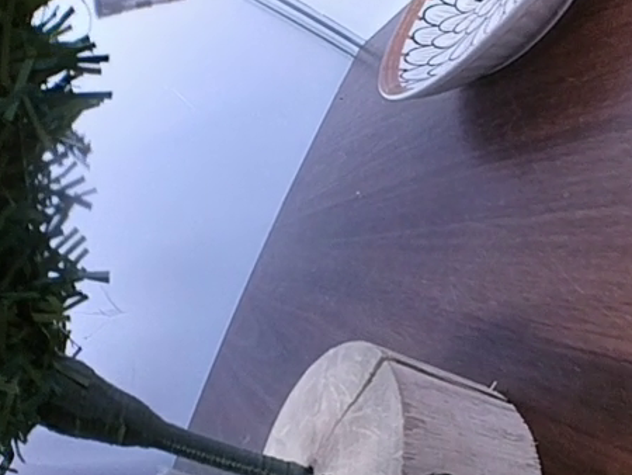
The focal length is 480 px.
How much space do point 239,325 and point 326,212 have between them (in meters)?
0.201

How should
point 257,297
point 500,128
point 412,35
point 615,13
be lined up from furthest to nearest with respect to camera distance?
point 257,297 > point 412,35 > point 500,128 > point 615,13

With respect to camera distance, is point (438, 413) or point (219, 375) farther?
point (219, 375)

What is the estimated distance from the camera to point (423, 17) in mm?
333

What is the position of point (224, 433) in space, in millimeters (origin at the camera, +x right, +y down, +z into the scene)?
(-89, 182, 416)

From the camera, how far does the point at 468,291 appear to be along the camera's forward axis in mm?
185

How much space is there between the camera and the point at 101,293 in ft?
2.010

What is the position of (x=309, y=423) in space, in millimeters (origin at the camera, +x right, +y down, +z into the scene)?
(-3, 60, 147)

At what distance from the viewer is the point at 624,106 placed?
0.463 feet

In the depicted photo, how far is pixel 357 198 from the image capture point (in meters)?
0.362

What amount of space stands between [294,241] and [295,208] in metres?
0.071

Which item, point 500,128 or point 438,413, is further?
point 500,128

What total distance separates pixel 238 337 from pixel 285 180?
0.848 feet

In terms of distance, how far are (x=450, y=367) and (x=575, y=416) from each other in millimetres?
65

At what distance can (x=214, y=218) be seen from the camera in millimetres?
660

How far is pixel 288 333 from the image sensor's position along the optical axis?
369 mm

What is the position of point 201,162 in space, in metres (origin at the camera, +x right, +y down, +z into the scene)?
(-0.163, -0.106, 0.659)

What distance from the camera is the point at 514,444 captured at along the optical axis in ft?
0.382

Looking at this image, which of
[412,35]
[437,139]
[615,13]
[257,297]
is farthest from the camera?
[257,297]

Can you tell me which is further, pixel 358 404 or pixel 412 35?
pixel 412 35

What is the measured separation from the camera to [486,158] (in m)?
0.216

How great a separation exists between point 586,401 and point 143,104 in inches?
26.08

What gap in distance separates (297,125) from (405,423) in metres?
0.635
